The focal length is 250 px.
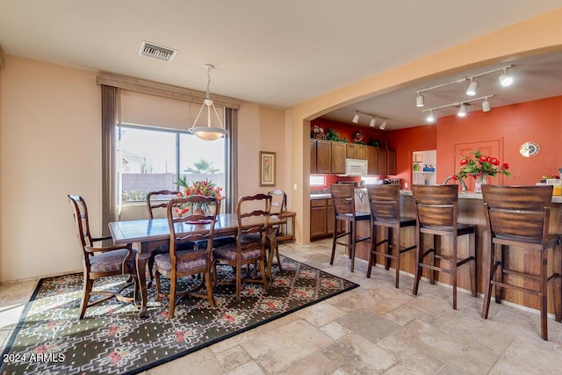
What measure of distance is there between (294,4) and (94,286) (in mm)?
3684

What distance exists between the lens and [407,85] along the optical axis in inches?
135

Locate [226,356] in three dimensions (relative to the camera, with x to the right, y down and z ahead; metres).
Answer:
(-0.40, 1.21, 1.83)

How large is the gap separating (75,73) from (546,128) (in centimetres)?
762

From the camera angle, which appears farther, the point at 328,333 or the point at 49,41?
the point at 49,41

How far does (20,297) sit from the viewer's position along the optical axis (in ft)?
9.03

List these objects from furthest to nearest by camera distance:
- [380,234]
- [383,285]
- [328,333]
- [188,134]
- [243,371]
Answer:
1. [188,134]
2. [380,234]
3. [383,285]
4. [328,333]
5. [243,371]

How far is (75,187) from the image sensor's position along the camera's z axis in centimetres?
344

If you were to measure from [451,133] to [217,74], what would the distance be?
5.27 metres

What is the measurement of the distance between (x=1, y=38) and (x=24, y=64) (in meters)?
0.52

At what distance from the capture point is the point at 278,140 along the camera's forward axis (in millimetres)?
5371

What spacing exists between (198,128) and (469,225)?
3.29 meters

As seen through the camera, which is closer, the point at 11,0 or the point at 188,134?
the point at 11,0

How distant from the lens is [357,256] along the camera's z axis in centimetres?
409

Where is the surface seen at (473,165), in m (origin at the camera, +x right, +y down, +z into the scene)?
(2.33, -0.27, 3.07)

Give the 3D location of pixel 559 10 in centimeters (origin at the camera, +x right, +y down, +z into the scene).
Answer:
(240, -152, 219)

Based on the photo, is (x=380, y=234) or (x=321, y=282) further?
(x=380, y=234)

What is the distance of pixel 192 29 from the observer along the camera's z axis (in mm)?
2547

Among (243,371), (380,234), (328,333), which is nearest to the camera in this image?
(243,371)

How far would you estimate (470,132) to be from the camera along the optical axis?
18.0ft

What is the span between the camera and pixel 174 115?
165 inches

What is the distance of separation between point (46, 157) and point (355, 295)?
4172 mm

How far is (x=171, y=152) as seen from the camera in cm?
428
